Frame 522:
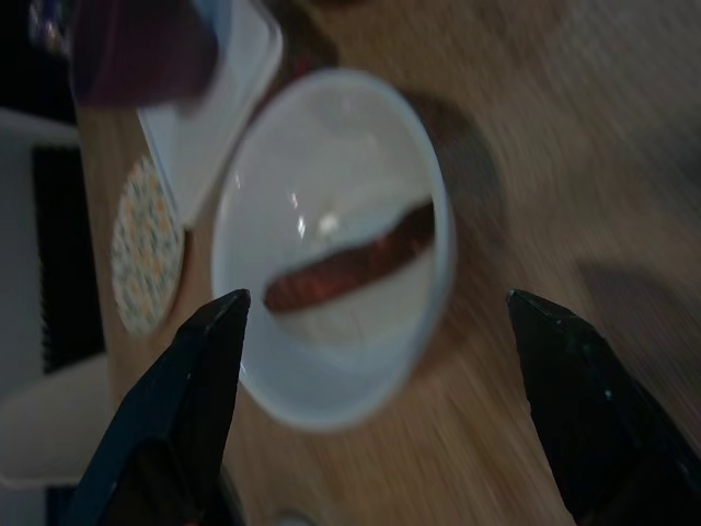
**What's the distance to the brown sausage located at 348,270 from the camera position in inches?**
The brown sausage located at 348,270 lies at roughly 7.8 inches from the camera.

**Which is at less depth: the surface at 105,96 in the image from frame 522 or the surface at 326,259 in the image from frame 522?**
Of the surface at 105,96 in the image from frame 522 and the surface at 326,259 in the image from frame 522, the one in front from the camera's view is the surface at 326,259 in the image from frame 522.

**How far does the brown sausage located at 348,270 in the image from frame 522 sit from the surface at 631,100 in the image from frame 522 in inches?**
The direct distance between the surface at 631,100 in the image from frame 522 and the brown sausage located at 348,270 in the image from frame 522 works out to 4.8 inches.

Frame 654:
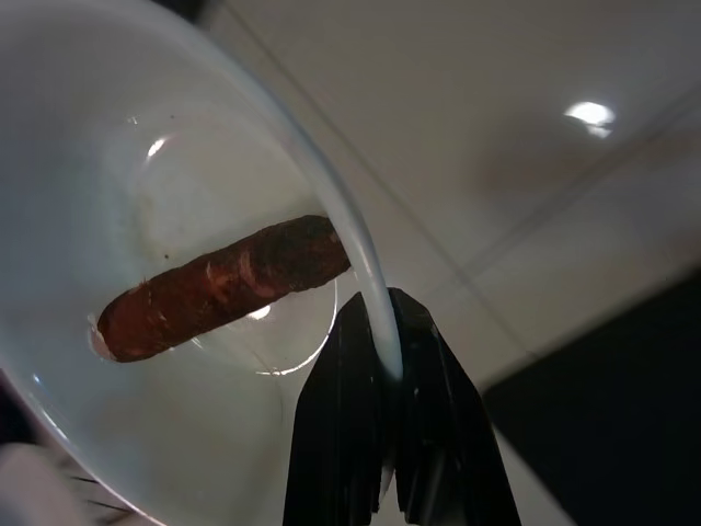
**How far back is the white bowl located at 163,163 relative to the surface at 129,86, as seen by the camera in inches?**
Compared with the surface at 129,86, the white bowl located at 163,163 is farther from the lens by 0.9 inches.

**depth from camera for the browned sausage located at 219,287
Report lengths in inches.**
The camera sees the browned sausage located at 219,287 at a depth of 4.7 inches.

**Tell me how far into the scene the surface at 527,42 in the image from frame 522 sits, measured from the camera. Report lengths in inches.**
The z-distance from the camera to the surface at 527,42 in the image from frame 522 is 6.8 inches.

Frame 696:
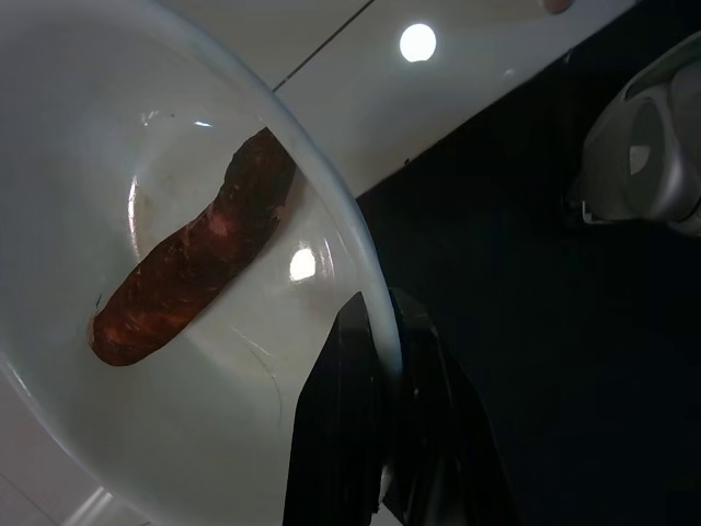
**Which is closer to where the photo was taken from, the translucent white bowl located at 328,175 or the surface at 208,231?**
In this photo, of the translucent white bowl located at 328,175 and the surface at 208,231, the one closer to the camera is the translucent white bowl located at 328,175.

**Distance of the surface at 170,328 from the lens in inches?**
The surface at 170,328 has a depth from the camera of 5.8 inches.

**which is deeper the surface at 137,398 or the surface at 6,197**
Of the surface at 137,398 and the surface at 6,197, the more remote from the camera is the surface at 137,398.

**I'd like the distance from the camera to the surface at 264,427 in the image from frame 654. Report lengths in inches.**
By my estimate, the surface at 264,427 in the image from frame 654 is 5.9 inches from the camera.

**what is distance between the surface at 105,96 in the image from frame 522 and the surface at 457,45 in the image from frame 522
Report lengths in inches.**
The surface at 105,96 in the image from frame 522 and the surface at 457,45 in the image from frame 522 sit about 7.5 inches from each other.

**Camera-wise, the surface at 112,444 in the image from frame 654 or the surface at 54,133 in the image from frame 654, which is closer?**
Looking at the surface at 112,444 in the image from frame 654 and the surface at 54,133 in the image from frame 654, what sits nearer the lens is the surface at 54,133 in the image from frame 654.

